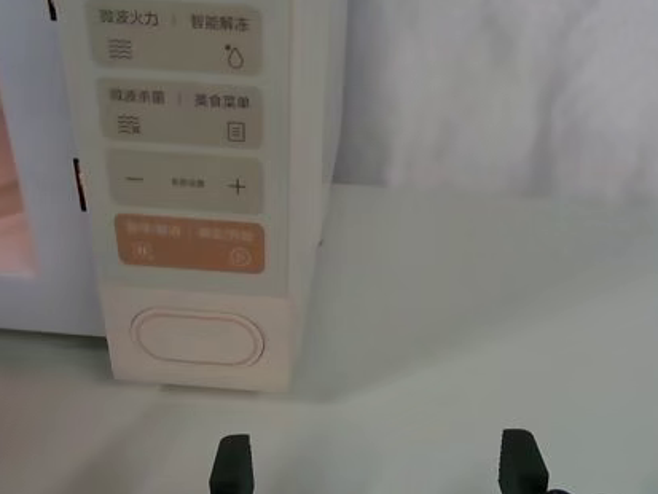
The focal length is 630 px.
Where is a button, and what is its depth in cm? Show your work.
Pixel: (201, 338)
Endpoints: (132, 333), (263, 341)
Apparent size = √((263 − 132)² + (341 − 333)²) = 131 px
True size ≈ 5.6 cm
Depth = focal length × true size / apparent size = 630 × 5.6 / 131 = 26.9 cm
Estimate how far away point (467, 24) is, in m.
0.526
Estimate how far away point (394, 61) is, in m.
0.542
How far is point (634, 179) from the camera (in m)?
0.585
